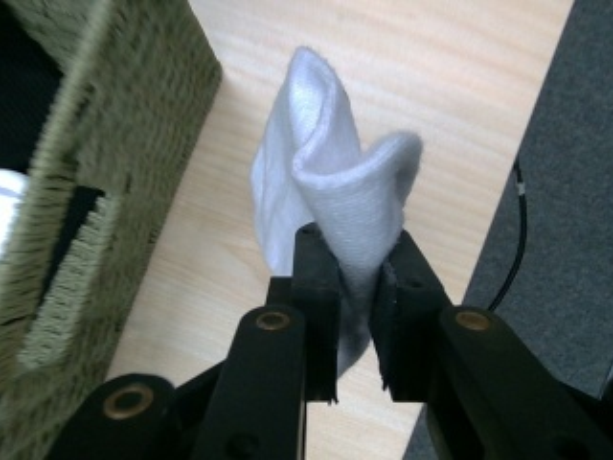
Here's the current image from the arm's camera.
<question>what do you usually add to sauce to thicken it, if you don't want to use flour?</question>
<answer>a cornstarch slurry</answer>
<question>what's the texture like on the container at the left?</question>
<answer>it has a woven, rope-like texture all over its sides.</answer>
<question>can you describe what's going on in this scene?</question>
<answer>a black gripper is holding a piece of pale, soft fabric over a light wood surface. a greenish woven basket with some dark and white things in it sits on the left. on the right there's a dark grey floor with a black cable on it.</answer>
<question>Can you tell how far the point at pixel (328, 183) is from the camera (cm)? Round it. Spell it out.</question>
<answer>Eight centimetres</answer>
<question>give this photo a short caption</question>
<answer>robot gripper pinching soft fabric</answer>
